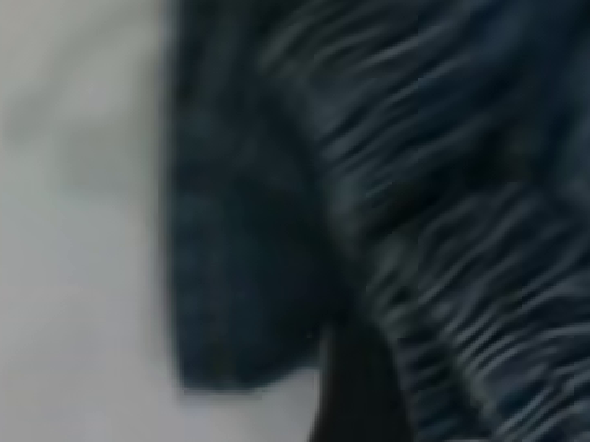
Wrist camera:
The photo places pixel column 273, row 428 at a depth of 0.305 meters.
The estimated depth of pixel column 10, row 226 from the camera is 0.293 meters.
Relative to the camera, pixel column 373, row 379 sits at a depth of 0.112 meters.
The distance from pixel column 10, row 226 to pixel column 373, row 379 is 0.204 meters.
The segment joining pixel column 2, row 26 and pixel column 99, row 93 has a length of 0.034 meters.
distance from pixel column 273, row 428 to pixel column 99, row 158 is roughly 0.097 meters
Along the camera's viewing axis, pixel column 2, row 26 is 0.283 meters out.
